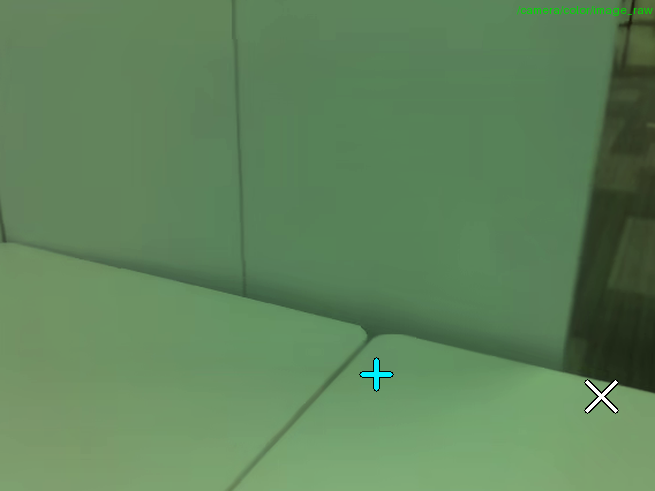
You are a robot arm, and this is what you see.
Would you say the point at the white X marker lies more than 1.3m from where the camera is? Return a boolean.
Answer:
false
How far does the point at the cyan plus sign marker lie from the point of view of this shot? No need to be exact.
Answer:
approximately 0.71m
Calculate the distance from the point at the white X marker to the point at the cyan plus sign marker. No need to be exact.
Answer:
approximately 0.22m
